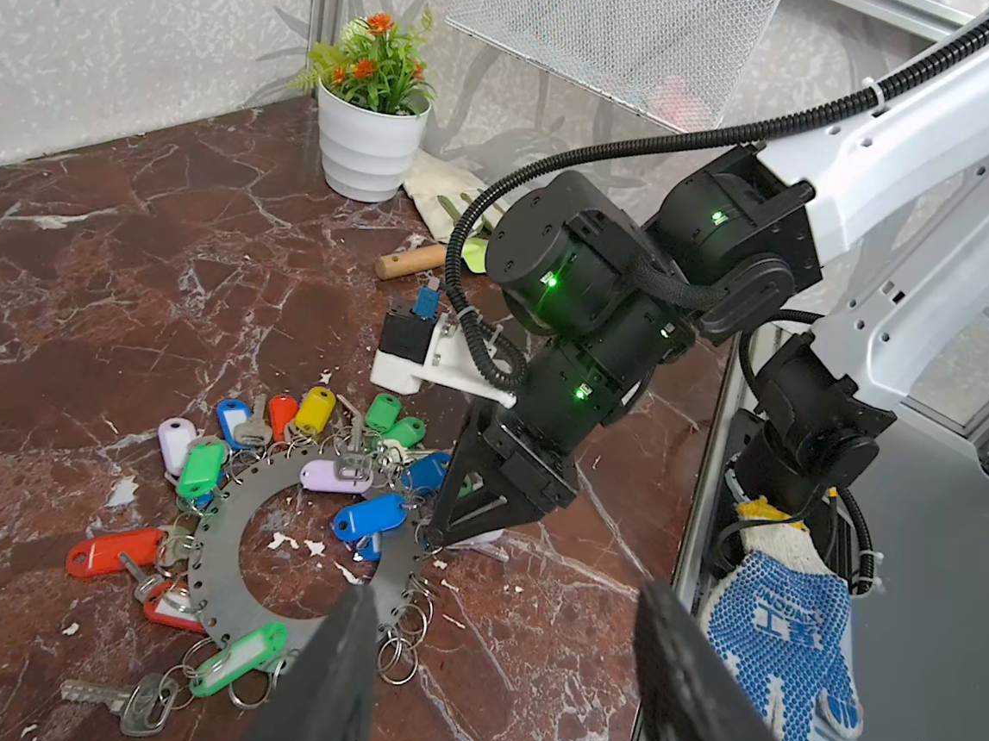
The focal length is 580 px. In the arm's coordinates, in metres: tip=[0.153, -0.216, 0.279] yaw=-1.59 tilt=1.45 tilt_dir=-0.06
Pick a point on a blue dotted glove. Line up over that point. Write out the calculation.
Blue dotted glove: at (784, 644)
Where the gripper would land: below the image
Offset right in the image ≈ 0.282 m
Offset up in the image ≈ 0.154 m
Image right, in the arm's axes = (cos(yaw), sin(yaw)) = (cos(-1.59), sin(-1.59)) = (-0.019, -1.000)
Image up, in the arm's axes = (-sin(yaw), cos(yaw)) = (1.000, -0.019)
Move = offset right * image right + offset up * image up = 0.282 * (-0.019, -1.000) + 0.154 * (1.000, -0.019) = (0.149, -0.285) m
New position = tip + move = (0.153, -0.216) + (0.149, -0.285) = (0.302, -0.501) m
Length of the move = sqrt(0.149^2 + (-0.285)^2) = 0.322 m
Lined up before moving (within 0.02 m)? 0.322 >= 0.02, so no
